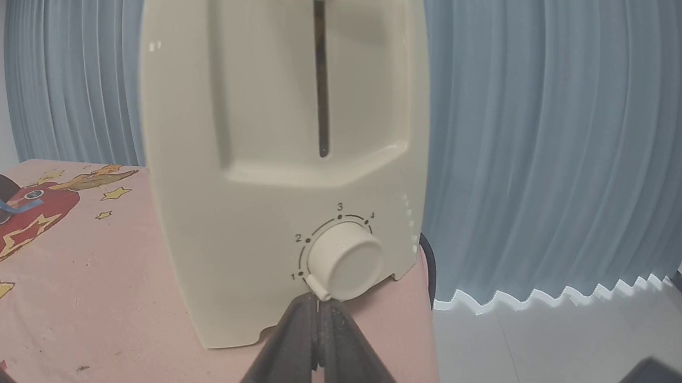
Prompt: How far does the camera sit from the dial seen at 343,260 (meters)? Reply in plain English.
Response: Looking through the camera, the dial seen at 343,260 is about 0.084 m away.

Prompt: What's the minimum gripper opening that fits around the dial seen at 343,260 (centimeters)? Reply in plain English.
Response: In reality, the dial seen at 343,260 is 3.2 cm wide.

